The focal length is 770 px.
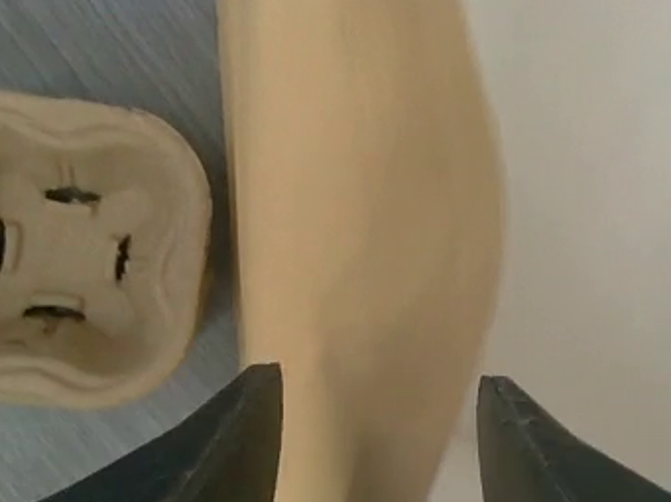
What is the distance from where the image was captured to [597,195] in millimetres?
317

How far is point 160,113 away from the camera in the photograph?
1.134 feet

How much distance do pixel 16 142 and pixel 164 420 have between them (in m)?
0.135

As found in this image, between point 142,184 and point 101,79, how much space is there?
0.233 feet

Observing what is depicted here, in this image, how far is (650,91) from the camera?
314mm

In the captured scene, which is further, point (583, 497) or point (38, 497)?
point (38, 497)

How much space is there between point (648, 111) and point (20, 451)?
0.301 m

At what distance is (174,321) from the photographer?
279 mm

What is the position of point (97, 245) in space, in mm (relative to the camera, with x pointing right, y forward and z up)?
(-93, 312, 2)

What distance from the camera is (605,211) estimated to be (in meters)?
0.317

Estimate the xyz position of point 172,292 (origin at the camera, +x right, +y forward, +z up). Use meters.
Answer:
(-0.058, 0.280, -0.015)

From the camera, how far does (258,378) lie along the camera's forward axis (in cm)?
13.0

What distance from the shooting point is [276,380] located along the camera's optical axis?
133 millimetres

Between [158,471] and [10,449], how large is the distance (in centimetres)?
27.5

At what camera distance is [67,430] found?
337 millimetres

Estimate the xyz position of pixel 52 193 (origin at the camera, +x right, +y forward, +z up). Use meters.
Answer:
(-0.109, 0.308, 0.022)

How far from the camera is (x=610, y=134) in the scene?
1.034 ft

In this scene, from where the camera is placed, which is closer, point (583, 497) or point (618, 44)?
point (583, 497)

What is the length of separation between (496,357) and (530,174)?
79 millimetres
